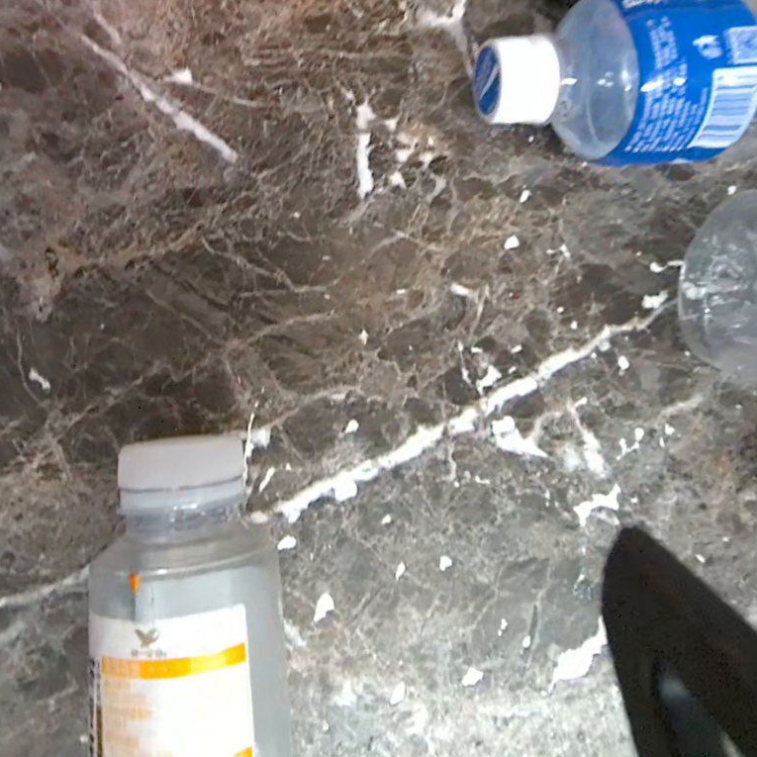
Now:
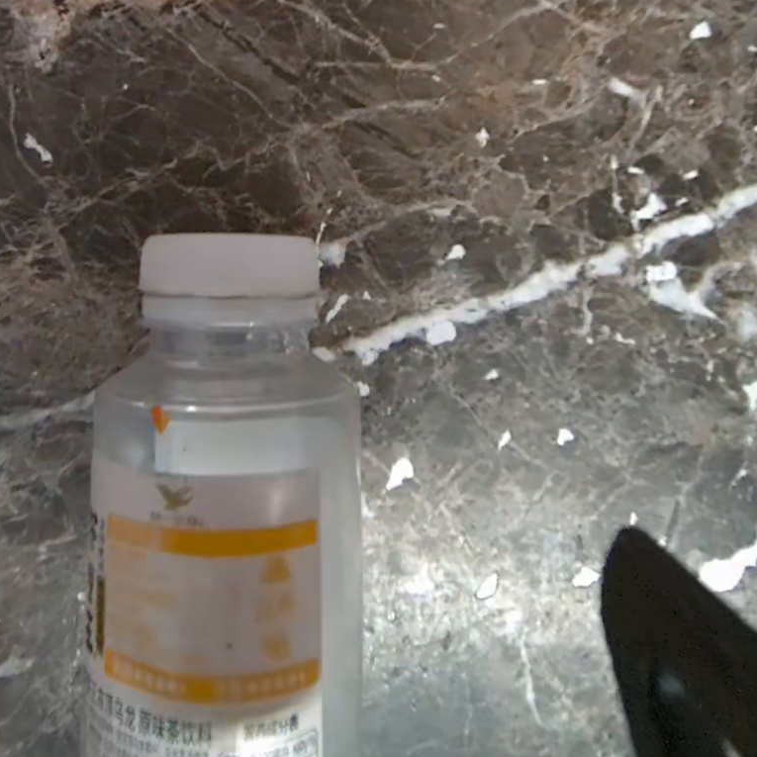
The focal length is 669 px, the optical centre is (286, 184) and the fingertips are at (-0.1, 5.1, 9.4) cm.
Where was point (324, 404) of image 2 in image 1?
[252, 556]
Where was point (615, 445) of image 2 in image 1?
[484, 566]
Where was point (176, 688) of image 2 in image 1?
out of view
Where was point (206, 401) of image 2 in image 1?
[168, 565]
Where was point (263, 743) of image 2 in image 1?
out of view
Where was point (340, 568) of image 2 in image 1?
[267, 678]
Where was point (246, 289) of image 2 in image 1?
[193, 479]
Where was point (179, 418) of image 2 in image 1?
[150, 579]
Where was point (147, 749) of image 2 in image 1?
out of view
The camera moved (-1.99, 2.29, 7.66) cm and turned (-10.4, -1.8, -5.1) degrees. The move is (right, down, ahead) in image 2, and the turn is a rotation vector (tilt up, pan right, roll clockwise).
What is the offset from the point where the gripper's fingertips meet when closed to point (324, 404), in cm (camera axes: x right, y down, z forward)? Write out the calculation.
Same point in image 1: (252, 556)
Lens distortion: small
Without the rotation = (252, 556) rotated by (10.4, 1.8, 5.1) degrees = (250, 407)
Shift in x = 250 - 324 = -74 px
Pixels from centre = 250 - 286 = -36 px
Depth = (focal length · move right - pixels from centre · move ahead) / shift = (669 · (-1.99) - (-36) · 7.66) / (-74) = (-1331.31 - (-275.76)) / (-74) = -1055.55 / (-74) = 14.3 cm
Right of the camera ≈ 0.8 cm
Down from the camera ≈ 4.4 cm
Offset = (right, down, depth) - fingertips = (0.8, 4.4, 14.3) - (-0.1, 5.1, 9.4) = (0.9, -0.7, 4.9) cm
Between the fingers? no
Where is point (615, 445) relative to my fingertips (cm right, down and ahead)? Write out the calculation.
Same point in image 1: (484, 566)
Lens distortion: small
Without the rotation = (484, 566) rotated by (10.4, 1.8, 5.1) degrees = (463, 436)
Shift in x = 463 - 615 = -152 px
Pixels from centre = 463 - 286 = 177 px
Depth = (focal length · move right - pixels from centre · move ahead) / shift = (669 · (-1.99) - 177 · 7.66) / (-152) = (-1331.31 - 1355.82) / (-152) = -2687.13 / (-152) = 17.7 cm
Right of the camera ≈ 8.7 cm
Down from the camera ≈ 6.5 cm
Offset = (right, down, depth) - fingertips = (8.7, 6.5, 17.7) - (-0.1, 5.1, 9.4) = (8.8, 1.4, 8.3) cm
Between the fingers? no
